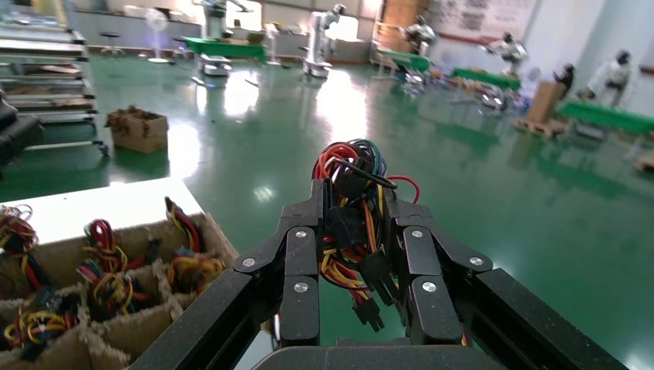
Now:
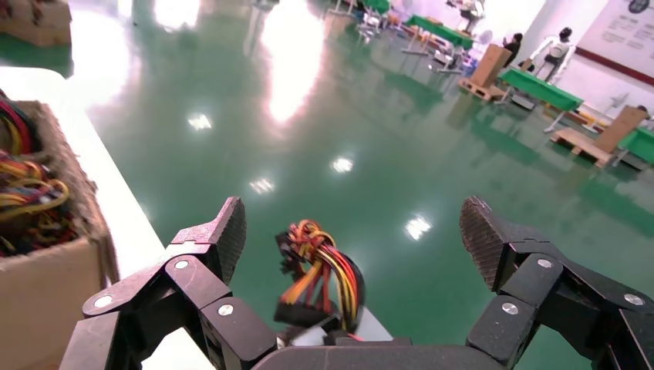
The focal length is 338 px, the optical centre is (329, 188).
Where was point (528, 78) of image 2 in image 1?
[590, 107]
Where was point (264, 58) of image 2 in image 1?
[319, 131]
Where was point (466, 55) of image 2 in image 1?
[515, 95]
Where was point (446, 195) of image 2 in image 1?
[523, 240]
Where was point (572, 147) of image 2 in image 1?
out of view
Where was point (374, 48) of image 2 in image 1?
[421, 104]
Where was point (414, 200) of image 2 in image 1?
[489, 246]
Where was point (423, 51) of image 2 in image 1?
[470, 98]
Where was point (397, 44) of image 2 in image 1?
[443, 96]
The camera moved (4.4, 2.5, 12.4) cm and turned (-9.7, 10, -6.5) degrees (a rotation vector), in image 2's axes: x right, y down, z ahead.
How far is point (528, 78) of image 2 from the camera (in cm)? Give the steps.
Match in image 1: (590, 107)
Lens distortion: small
With the camera's turn undone = (590, 107) rotated by (9.7, -10, 6.5) degrees = (525, 82)
Parallax in y = 82 − 78 = 4 px, too small to triangulate
Depth ≈ 542.5 cm
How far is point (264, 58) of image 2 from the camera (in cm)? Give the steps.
Match in image 1: (319, 131)
Lens distortion: small
With the camera's turn undone = (319, 131) rotated by (9.7, -10, 6.5) degrees = (268, 64)
Parallax in y = 64 − 58 = 6 px, too small to triangulate
Depth ≈ 363.6 cm
